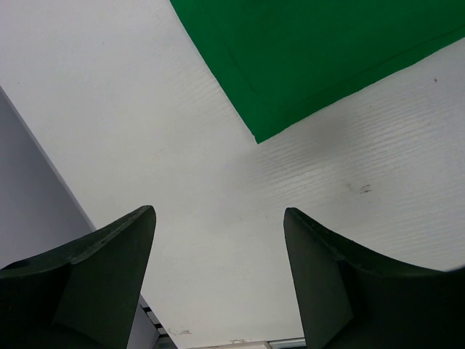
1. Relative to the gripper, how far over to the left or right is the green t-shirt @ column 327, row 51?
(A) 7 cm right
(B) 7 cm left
A
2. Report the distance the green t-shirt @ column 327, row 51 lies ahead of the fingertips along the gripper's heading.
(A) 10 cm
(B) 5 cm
A
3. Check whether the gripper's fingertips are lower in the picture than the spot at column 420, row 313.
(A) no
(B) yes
A
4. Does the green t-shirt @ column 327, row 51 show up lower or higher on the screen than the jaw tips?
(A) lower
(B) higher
B
